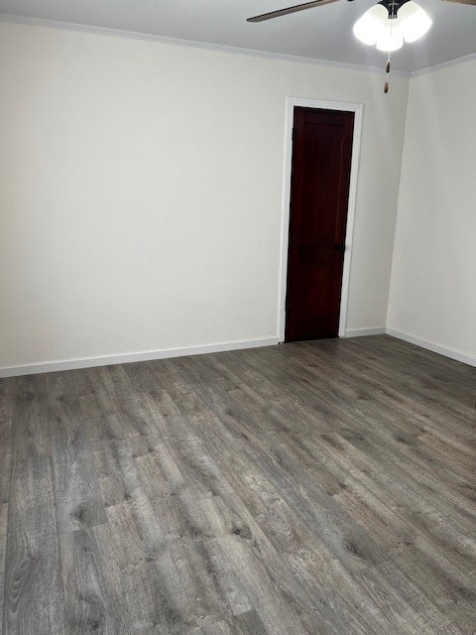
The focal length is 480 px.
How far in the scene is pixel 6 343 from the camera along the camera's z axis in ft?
13.3

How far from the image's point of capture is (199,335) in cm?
473

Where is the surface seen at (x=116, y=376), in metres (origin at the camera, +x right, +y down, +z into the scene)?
(-1.04, 0.50, 4.12)

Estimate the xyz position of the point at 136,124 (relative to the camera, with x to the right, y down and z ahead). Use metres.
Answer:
(-0.86, -1.63, 4.09)

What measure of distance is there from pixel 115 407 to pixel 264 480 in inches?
54.2

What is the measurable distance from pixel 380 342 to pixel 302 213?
1.63 m

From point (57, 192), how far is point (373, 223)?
10.6 feet

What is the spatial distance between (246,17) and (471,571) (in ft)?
12.0

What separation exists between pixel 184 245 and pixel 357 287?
204 centimetres

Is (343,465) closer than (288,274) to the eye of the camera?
Yes

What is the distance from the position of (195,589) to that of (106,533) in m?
0.54

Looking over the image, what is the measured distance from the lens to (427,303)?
16.6ft

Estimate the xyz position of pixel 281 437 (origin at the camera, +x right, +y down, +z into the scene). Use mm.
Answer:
(281, 780, 3156)

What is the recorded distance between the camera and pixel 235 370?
4328 mm

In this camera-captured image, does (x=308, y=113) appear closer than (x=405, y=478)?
No

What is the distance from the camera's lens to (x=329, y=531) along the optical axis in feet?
7.45

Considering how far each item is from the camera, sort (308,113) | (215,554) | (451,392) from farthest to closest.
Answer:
(308,113), (451,392), (215,554)

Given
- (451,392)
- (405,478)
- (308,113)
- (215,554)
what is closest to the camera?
(215,554)

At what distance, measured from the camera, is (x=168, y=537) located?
2.21m

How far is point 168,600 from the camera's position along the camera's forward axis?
186 cm

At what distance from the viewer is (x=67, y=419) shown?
333 centimetres

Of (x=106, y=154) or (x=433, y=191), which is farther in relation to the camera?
(x=433, y=191)

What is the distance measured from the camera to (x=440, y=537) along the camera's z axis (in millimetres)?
2242
